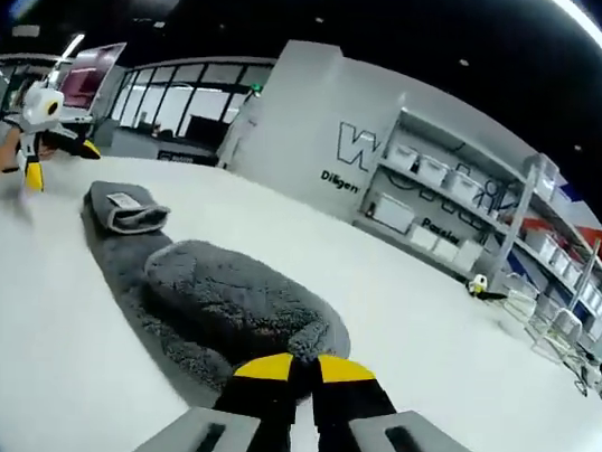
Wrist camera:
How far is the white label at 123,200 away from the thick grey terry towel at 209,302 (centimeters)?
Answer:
approx 20.6cm
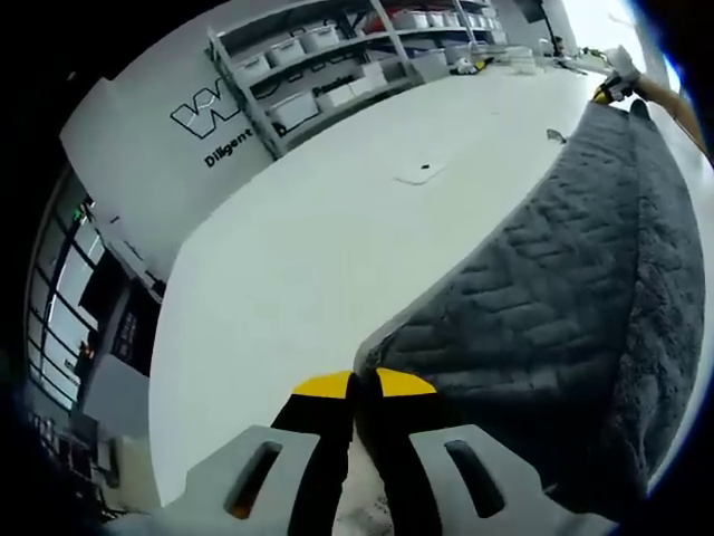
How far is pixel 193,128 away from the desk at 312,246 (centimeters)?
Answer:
approx 233.5cm
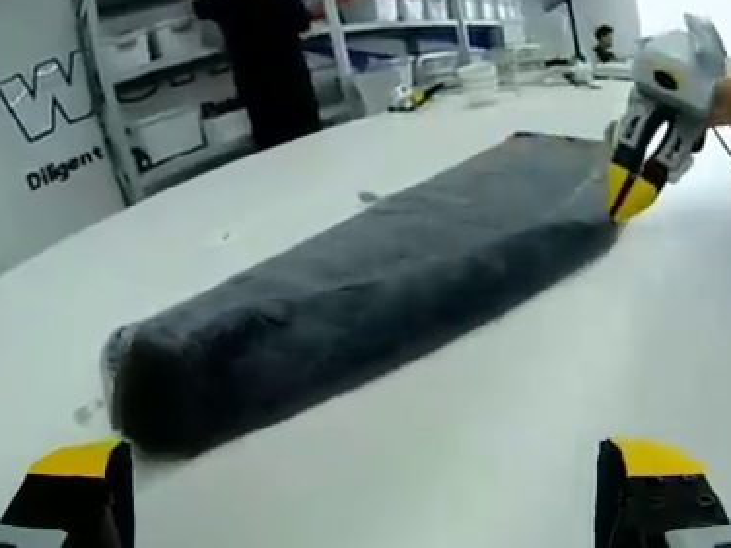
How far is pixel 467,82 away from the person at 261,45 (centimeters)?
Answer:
approx 123.6cm
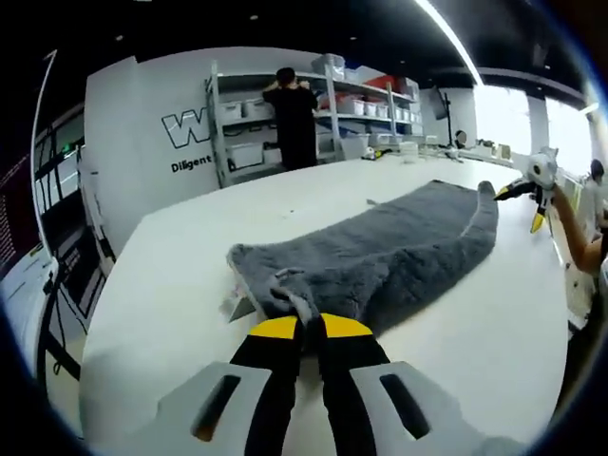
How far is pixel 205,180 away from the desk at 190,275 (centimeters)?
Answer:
approx 238.5cm
